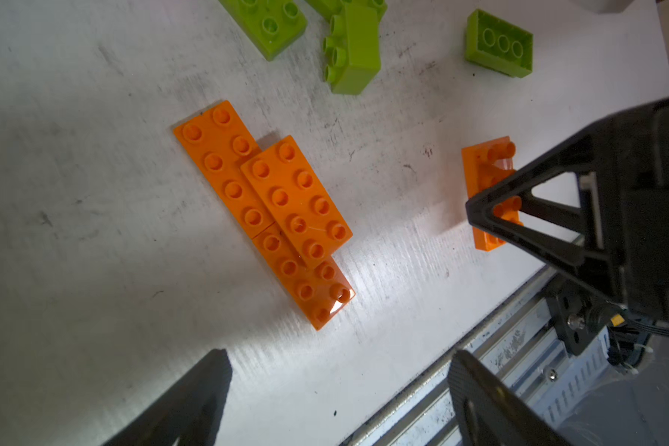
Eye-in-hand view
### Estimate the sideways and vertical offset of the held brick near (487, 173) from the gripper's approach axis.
0.10 m to the right, 0.04 m up

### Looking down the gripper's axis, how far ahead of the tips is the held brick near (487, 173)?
0.11 m

